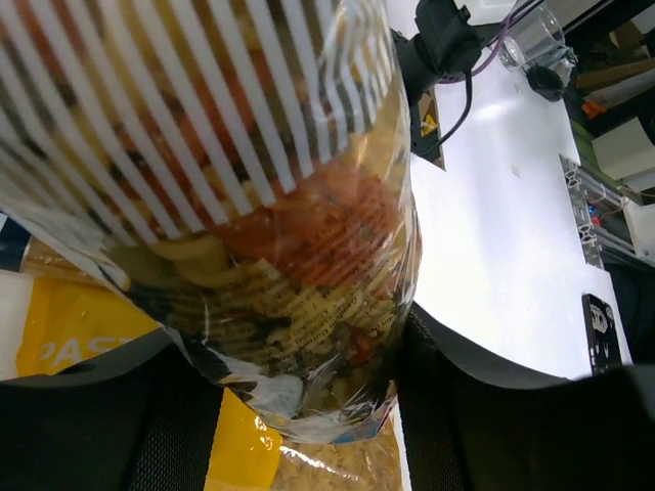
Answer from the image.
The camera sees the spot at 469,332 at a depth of 46 centimeters.
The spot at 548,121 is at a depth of 83 centimeters.
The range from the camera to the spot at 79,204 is 5 centimeters.
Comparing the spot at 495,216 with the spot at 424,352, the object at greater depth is the spot at 495,216.
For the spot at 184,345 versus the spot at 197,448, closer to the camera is the spot at 184,345.
